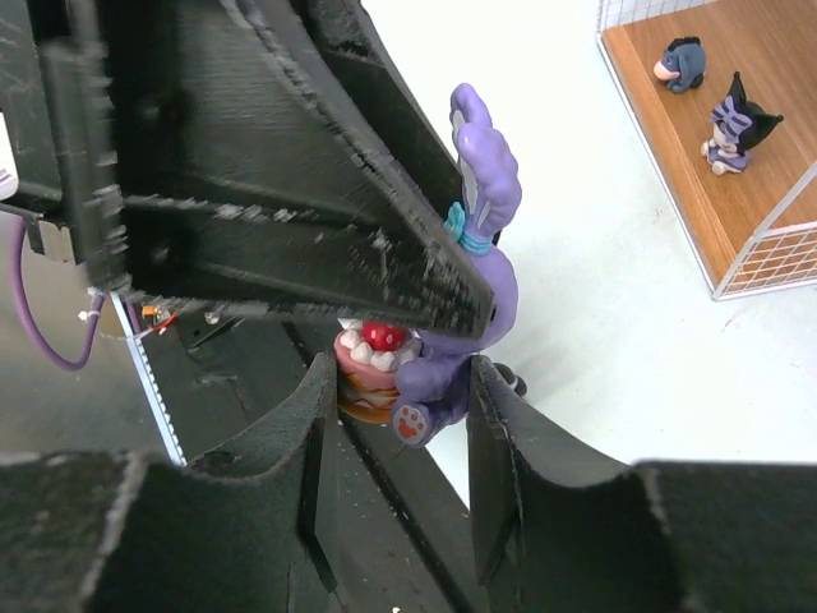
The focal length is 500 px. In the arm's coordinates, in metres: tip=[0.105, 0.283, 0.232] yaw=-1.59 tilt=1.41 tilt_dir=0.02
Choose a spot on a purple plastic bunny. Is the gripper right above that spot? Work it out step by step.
Purple plastic bunny: pixel (432, 382)
Where the gripper would land: (410, 366)
Gap right in the image ≈ 0.009 m
Gap up in the image ≈ -0.011 m
Image right, in the arm's axes = (cos(yaw), sin(yaw)) = (cos(-1.59), sin(-1.59)) = (-0.019, -1.000)
Image up, in the arm's axes = (-sin(yaw), cos(yaw)) = (1.000, -0.019)
Move = gap right × image right + gap up × image up = 0.009 × (-0.019, -1.000) + (-0.011) × (1.000, -0.019) = (-0.011, -0.009) m
New position = tip + move = (0.105, 0.283) + (-0.011, -0.009) = (0.094, 0.274) m
Length of the move = √((-0.011)² + (-0.009)²) = 0.014 m
Lined up (within 0.02 m)? 0.014 < 0.02, so yes
